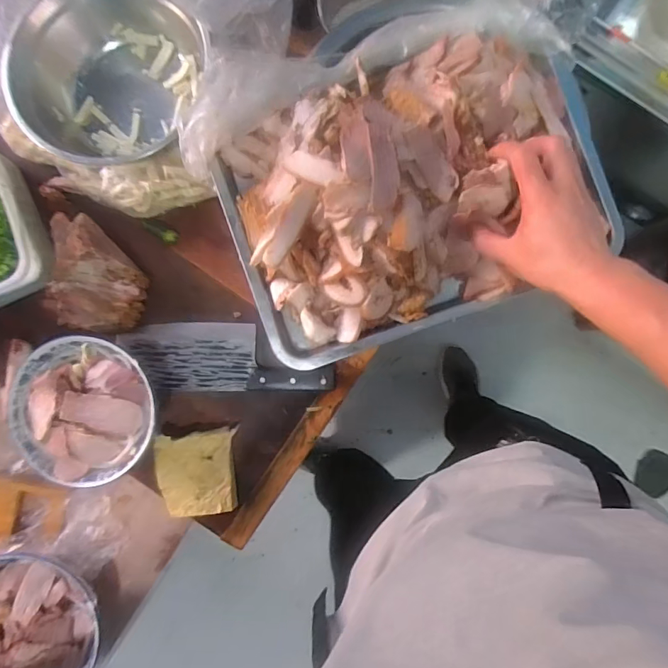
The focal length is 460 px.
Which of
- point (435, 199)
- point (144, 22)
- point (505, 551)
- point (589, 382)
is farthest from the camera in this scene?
point (589, 382)

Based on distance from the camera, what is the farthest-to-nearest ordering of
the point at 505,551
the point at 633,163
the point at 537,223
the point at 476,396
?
the point at 476,396, the point at 633,163, the point at 537,223, the point at 505,551

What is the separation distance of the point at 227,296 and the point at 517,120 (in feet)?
1.387

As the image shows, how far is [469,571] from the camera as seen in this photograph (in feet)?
1.056

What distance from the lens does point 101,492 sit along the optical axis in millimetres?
694

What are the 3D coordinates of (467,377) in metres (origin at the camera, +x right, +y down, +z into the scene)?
(0.415, 0.135, 1.441)

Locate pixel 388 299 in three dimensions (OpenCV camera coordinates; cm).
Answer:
(5.9, -3.7, 50.0)

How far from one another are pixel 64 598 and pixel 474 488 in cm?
58.3

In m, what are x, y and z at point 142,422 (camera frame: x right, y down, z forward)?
(-0.251, 0.117, 0.609)

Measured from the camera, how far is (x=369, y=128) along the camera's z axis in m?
0.451

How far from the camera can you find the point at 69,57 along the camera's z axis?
21.83 inches

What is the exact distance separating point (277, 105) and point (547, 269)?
314 mm

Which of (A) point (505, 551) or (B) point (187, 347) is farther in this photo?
(B) point (187, 347)

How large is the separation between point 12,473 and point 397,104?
73.8cm

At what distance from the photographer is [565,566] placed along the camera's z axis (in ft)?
0.942

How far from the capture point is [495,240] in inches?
18.19

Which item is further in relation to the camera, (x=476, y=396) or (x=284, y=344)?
(x=476, y=396)

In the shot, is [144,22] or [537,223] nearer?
[537,223]

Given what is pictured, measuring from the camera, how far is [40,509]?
70.7cm

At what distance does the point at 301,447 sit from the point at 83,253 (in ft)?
1.268

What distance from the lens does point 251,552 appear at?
147.8 cm

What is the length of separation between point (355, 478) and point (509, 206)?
3.538 ft

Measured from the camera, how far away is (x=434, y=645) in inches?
11.46
